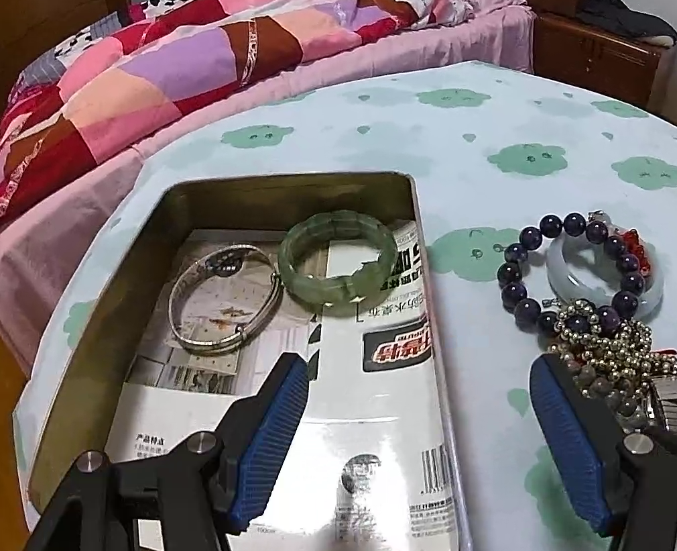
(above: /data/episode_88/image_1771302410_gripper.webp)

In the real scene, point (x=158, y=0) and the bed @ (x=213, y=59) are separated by 139.1cm, point to point.
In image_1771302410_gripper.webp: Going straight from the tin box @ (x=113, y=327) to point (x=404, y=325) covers 14.1cm.
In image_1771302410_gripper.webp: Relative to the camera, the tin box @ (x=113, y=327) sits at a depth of 17.6cm.
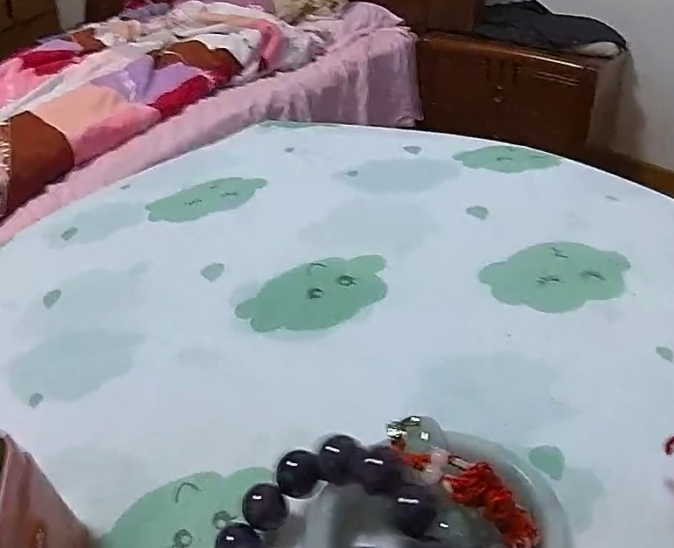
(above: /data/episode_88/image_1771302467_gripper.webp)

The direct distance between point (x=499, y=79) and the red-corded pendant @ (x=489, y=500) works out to 143.4cm.
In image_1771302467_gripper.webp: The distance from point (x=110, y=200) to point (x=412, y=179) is 18.9cm.
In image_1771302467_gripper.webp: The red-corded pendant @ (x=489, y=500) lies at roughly 12.1cm from the camera.
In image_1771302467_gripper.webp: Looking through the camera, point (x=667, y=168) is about 152.3cm away.
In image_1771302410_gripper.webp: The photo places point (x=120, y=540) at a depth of 6.3cm.
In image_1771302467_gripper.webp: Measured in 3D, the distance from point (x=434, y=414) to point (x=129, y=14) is 216.9cm.
